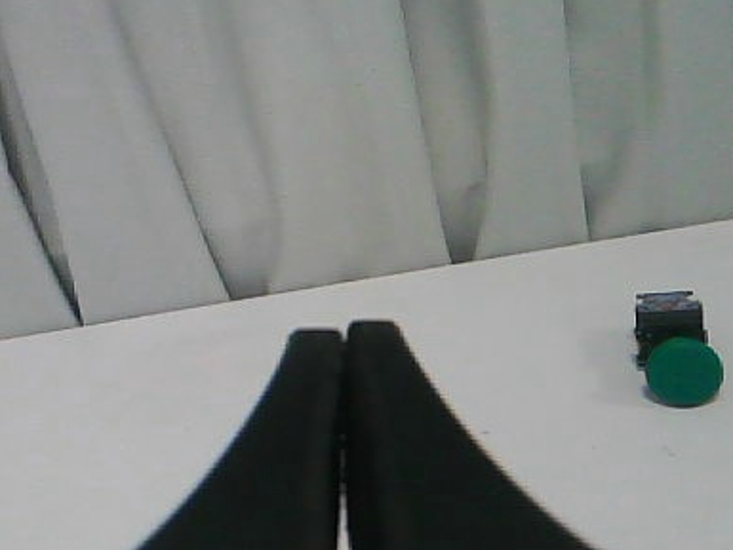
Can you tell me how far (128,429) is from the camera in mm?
578

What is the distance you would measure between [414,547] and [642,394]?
48.0cm

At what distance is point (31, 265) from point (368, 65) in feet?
0.921

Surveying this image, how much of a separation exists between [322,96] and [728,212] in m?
0.314

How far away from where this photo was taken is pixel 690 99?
0.656 metres

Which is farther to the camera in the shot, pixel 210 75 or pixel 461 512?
pixel 210 75

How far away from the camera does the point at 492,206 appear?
680 millimetres

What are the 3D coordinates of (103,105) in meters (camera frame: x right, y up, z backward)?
(-0.177, 0.114, -0.623)

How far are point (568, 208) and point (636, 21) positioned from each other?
14.0cm

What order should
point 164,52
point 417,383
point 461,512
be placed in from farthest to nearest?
point 164,52
point 417,383
point 461,512

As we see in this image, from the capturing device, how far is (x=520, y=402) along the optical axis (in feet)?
1.752

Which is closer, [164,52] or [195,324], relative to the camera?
[164,52]

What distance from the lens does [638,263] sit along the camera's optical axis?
26.40 inches

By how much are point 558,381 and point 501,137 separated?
0.190 meters

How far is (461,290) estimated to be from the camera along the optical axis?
2.217ft

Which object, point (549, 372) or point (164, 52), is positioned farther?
point (164, 52)

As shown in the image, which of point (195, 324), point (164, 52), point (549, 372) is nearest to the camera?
point (549, 372)

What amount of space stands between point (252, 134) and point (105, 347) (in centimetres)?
18.4

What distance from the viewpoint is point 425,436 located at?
8.5 cm

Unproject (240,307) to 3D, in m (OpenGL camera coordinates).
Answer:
(-0.094, -0.024, -0.706)

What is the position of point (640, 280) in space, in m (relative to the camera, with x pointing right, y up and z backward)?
(0.187, -0.003, -0.646)

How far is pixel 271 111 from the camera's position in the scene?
0.641m

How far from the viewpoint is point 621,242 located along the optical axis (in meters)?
0.706
